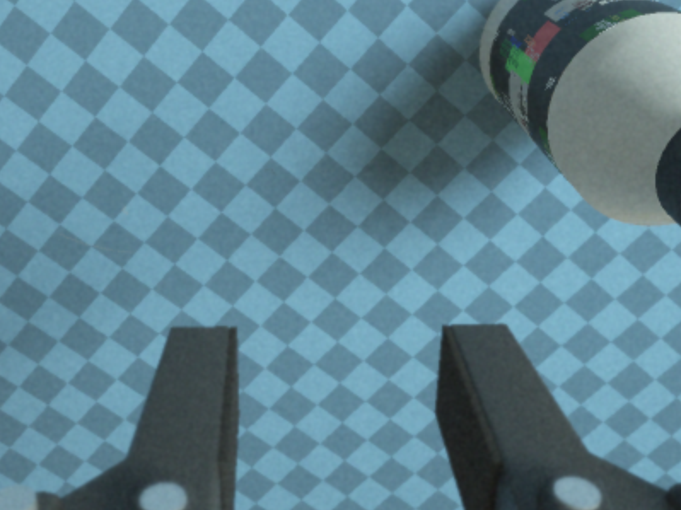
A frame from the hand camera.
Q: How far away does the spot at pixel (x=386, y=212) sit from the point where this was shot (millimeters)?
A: 322
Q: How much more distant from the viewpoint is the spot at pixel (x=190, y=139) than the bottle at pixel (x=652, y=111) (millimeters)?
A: 110
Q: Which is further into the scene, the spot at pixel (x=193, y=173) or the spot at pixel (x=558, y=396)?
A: spot at pixel (x=558, y=396)
